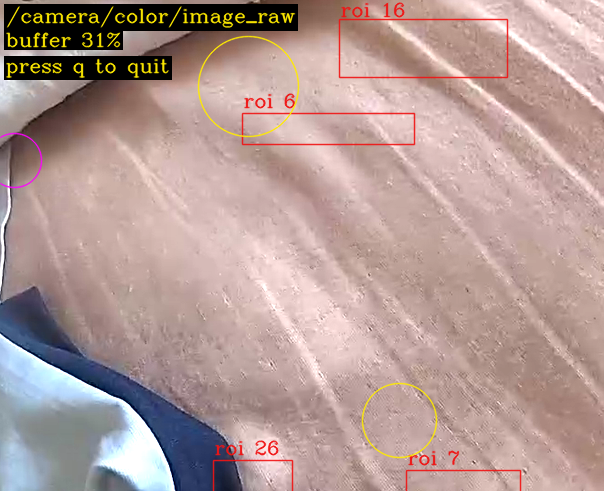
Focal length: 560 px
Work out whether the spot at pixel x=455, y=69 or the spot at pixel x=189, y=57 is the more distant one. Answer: The spot at pixel x=189, y=57 lies farther out.
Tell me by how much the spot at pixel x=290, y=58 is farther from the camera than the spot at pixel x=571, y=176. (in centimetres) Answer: Roughly 2.9 cm.
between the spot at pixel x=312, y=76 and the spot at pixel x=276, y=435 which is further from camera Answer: That's the spot at pixel x=312, y=76.
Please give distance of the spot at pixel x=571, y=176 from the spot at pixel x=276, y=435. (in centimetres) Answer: They're about 7.3 cm apart.
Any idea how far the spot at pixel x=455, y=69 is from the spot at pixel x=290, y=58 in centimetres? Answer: Estimated: 3.7 cm.
